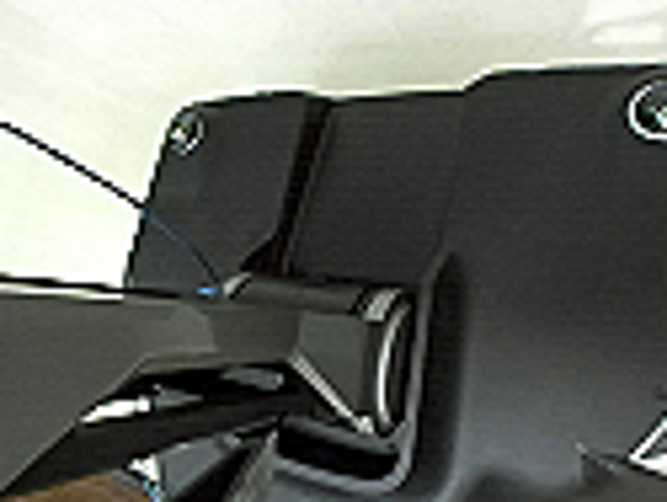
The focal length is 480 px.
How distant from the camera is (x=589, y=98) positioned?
416 mm

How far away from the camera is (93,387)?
0.644 ft

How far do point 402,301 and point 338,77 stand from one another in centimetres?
60.5

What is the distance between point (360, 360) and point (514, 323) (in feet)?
0.46

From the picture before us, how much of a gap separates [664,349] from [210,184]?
0.50 metres

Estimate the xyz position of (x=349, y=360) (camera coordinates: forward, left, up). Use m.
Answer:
(0.356, -0.012, -0.081)

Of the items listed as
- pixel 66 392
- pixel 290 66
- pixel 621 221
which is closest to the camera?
pixel 66 392

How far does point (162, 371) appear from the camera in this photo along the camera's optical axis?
237 mm

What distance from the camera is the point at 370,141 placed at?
0.56 metres

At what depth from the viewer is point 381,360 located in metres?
0.37

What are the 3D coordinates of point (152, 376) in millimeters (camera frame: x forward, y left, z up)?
(266, 98, -68)

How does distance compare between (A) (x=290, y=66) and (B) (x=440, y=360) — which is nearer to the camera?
(B) (x=440, y=360)

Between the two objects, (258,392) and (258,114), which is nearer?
(258,392)

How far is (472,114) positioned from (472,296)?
6.98 inches

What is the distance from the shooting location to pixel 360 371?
1.185 feet

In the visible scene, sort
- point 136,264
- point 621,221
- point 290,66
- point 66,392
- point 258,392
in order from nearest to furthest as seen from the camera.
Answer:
point 66,392 < point 258,392 < point 621,221 < point 136,264 < point 290,66

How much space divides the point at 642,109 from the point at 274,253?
14.83 inches

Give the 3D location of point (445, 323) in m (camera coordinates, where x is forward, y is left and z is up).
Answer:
(0.416, -0.098, -0.063)

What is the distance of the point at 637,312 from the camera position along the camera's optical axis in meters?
0.37

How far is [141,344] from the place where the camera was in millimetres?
214

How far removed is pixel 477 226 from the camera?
43.0 centimetres

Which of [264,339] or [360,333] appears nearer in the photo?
[264,339]

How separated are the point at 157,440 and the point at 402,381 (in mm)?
203
